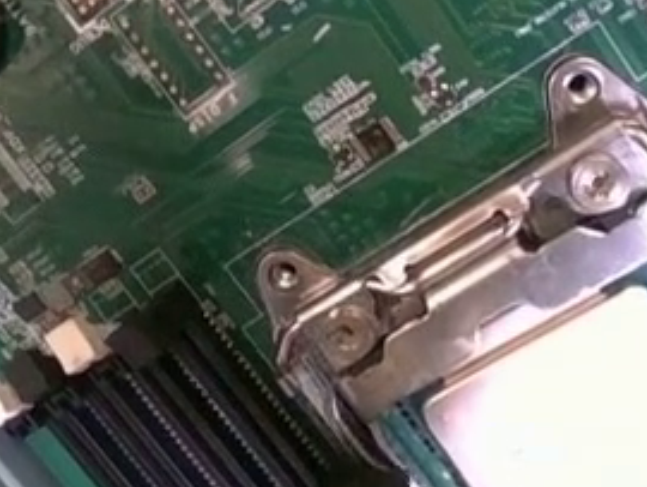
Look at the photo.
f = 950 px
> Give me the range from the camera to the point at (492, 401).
15.4 cm
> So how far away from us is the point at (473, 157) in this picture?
14.8 cm
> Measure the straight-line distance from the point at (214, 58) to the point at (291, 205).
2.7 cm
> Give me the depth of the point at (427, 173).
15.0 cm
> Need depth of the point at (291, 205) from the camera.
15.5 cm
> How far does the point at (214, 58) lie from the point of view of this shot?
14.8 cm
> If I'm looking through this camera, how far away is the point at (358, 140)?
14.9 cm
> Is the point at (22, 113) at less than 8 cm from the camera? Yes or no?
no
